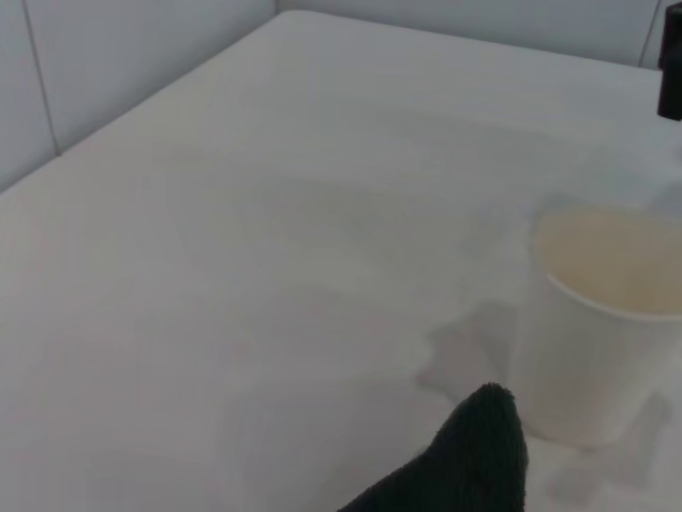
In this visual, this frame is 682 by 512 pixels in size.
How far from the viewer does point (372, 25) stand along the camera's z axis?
70.9 centimetres

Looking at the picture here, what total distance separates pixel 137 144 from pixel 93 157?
1.27 inches

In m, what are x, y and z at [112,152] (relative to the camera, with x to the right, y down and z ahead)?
(-0.154, -0.069, 0.440)

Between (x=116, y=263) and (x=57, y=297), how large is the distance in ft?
0.119

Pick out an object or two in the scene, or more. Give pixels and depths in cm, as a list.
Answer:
- cup (604, 321): 22.3 cm

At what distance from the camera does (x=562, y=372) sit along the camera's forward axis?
25.0 cm

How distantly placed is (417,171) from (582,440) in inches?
9.27

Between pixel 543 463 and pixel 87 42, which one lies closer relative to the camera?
pixel 543 463

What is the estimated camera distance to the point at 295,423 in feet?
0.895

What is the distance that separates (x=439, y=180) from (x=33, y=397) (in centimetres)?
28.7

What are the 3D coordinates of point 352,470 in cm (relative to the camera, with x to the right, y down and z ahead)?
(0.4, 8.4, 25.6)

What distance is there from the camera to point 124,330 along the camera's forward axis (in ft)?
1.012

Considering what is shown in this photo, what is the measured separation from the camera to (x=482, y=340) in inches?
12.79

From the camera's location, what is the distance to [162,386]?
0.927ft

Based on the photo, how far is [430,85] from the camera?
1.929ft

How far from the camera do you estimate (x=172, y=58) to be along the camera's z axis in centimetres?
55.6

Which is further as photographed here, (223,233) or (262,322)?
(223,233)
